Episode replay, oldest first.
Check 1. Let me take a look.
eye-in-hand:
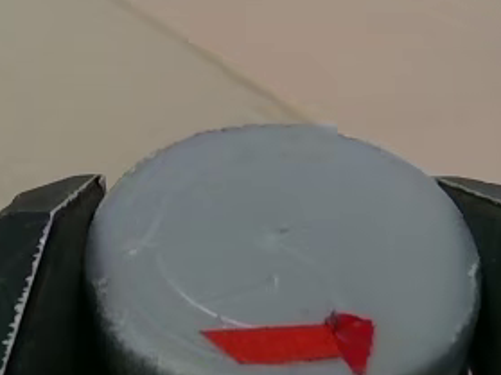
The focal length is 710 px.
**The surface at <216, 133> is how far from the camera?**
9.8 cm

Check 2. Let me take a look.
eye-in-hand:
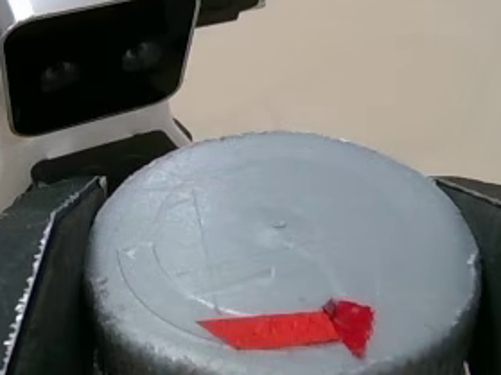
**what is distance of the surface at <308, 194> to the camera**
9.1 cm

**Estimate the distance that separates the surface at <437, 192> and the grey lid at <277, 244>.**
2.3 cm

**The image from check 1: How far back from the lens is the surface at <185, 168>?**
9.3 cm

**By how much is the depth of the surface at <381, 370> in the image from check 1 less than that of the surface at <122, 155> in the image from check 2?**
10.7 cm

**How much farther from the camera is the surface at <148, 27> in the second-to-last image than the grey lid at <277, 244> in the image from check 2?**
43.4 cm

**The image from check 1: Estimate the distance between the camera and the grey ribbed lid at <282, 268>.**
8.0 cm

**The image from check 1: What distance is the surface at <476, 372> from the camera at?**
8.9 cm

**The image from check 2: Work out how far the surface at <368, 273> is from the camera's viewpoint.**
8.1 cm

